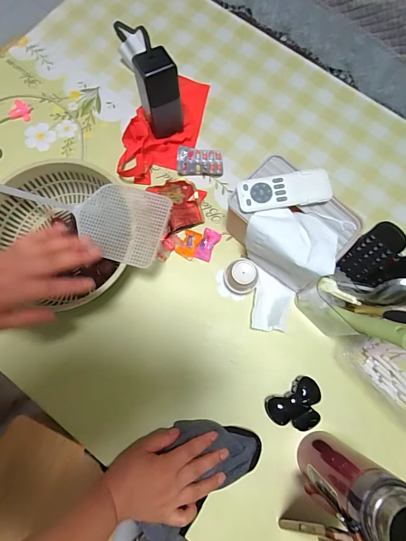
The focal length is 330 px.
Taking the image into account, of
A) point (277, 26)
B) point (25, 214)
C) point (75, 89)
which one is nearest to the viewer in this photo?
point (25, 214)

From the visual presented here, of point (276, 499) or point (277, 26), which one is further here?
point (277, 26)

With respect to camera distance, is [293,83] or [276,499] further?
[293,83]

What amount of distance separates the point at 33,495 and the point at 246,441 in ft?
1.480

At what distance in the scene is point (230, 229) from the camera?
53.8 cm

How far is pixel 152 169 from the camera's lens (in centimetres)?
56.9

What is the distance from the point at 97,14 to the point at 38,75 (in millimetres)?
168

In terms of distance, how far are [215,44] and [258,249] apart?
44.7cm

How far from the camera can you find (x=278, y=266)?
473mm

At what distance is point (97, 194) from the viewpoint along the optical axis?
472 mm

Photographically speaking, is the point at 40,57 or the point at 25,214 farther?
the point at 40,57

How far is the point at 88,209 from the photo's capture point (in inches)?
18.46

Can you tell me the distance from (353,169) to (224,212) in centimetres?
24.0

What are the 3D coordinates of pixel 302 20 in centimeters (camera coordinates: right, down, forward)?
(30.4, -76.3, 100.7)

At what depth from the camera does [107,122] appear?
1.940 feet

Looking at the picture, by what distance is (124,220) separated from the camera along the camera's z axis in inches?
18.56

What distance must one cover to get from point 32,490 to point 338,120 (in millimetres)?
887

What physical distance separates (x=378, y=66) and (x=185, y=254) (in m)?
0.921

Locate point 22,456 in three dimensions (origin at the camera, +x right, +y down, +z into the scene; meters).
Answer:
(-0.355, 0.365, 0.648)

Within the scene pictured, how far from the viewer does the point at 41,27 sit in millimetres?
639

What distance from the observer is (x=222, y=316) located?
52.6 cm

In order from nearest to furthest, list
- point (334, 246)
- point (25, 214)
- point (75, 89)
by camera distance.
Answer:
1. point (334, 246)
2. point (25, 214)
3. point (75, 89)

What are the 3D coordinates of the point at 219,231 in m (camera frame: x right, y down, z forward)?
(0.027, -0.064, 0.549)
